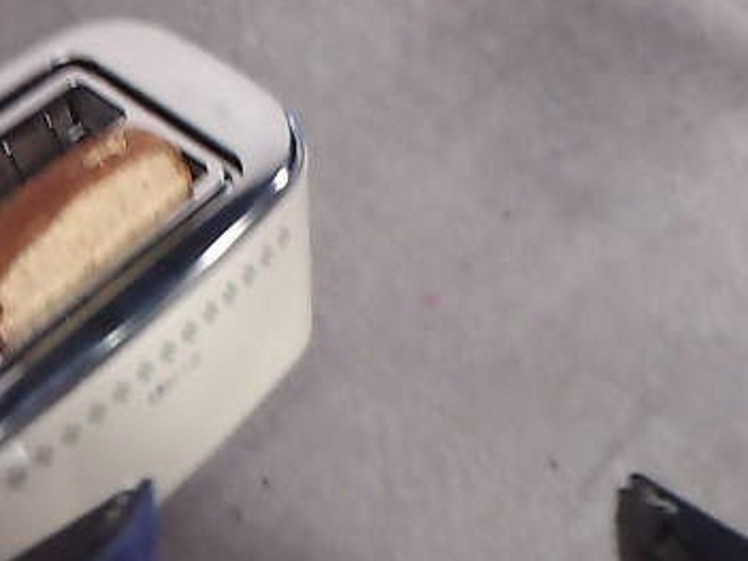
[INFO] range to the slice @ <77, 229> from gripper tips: 30 centimeters
